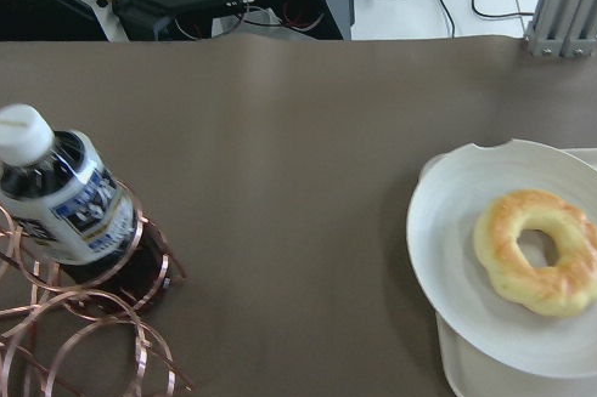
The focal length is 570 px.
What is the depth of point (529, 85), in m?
0.59
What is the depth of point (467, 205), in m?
0.49
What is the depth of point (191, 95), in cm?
60.4
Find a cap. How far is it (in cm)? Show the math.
Position in the image: (18, 134)
Edge pixels: (0, 110), (37, 159)
Size in the image = √((37 - 0)² + (159 - 110)²) = 61 px
Real size ≈ 3.5 cm
Depth = focal length · real size / size in the image = 570 · 3.5 / 61 = 32.7 cm
